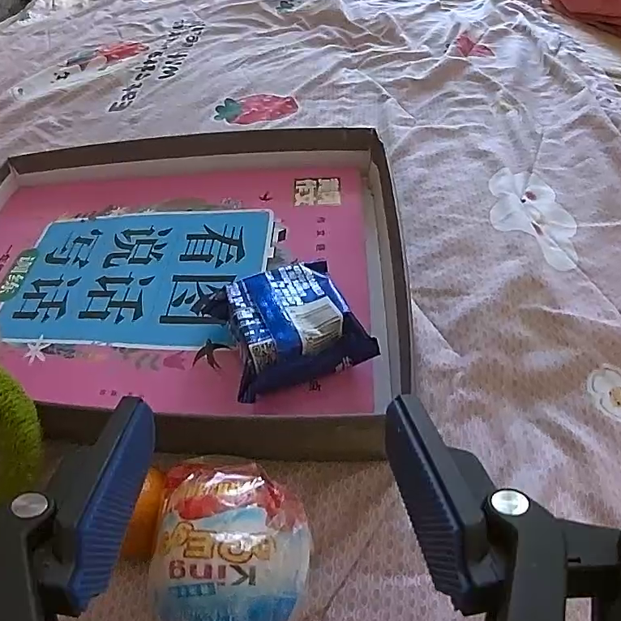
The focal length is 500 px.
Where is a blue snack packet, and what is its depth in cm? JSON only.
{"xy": [289, 319], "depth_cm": 21.7}
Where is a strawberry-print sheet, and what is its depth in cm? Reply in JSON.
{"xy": [591, 349], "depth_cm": 22.2}
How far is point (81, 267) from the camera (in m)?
0.30
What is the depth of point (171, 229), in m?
0.32
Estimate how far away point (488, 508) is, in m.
0.07
